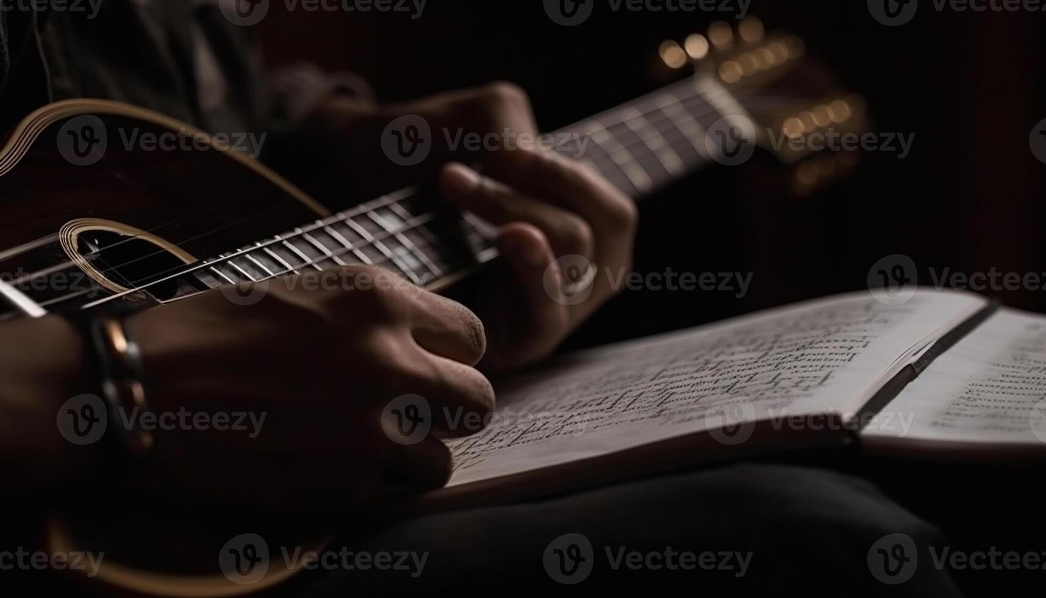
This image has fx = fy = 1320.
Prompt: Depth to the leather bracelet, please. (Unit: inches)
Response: ~18.6 in.

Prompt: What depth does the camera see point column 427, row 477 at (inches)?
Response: ~20.6 in.

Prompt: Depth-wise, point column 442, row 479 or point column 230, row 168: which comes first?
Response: Point column 442, row 479.

